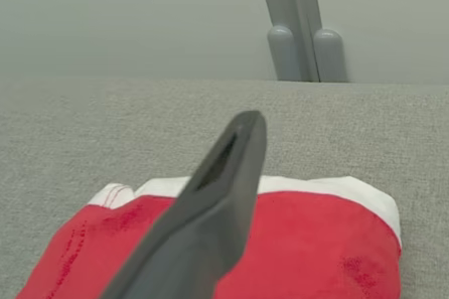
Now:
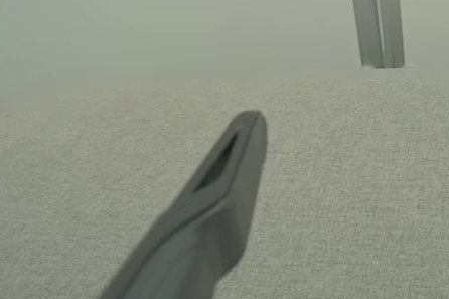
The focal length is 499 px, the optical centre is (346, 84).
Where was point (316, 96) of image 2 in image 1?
[129, 161]
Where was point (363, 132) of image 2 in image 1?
hidden
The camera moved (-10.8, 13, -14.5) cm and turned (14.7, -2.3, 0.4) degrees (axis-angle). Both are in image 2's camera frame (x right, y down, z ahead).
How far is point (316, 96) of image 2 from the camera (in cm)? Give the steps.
Match in image 1: (129, 161)
Lens distortion: small
Corrected for the turn = (129, 161) rotated by (-14.7, 2.3, -0.4) degrees = (138, 300)
Shift in y = 300 - 96 = 204 px
Pixels from centre = 300 - 84 = 216 px
Depth = (focal length * move down - pixels from centre * move ahead) / shift = (499 * 13 - 216 * (-14.5)) / 204 = (6487 - (-3132)) / 204 = 9619 / 204 = 47.2 cm
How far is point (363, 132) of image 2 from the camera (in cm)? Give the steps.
Match in image 1: hidden, so can't triangulate
Depth by eye ~ 39.6 cm
